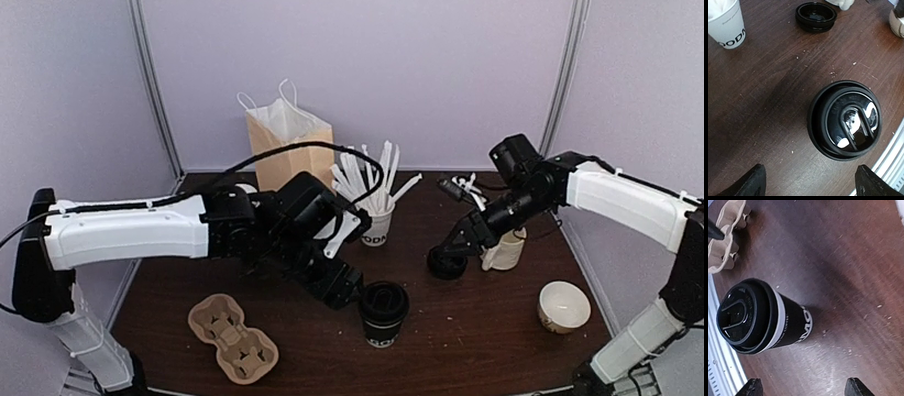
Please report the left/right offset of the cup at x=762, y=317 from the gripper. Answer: 0.040 meters left, more or less.
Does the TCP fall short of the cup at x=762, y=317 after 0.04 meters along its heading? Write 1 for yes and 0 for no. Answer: 1
